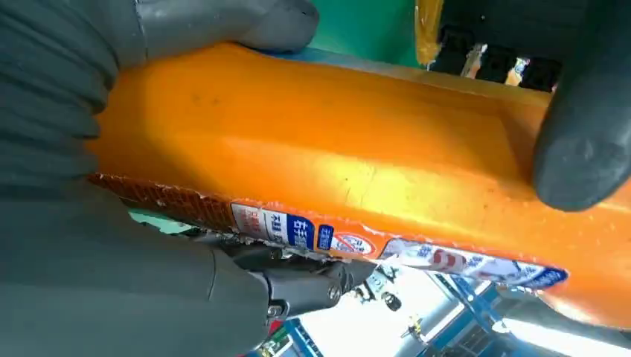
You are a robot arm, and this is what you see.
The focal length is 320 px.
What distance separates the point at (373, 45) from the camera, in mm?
441

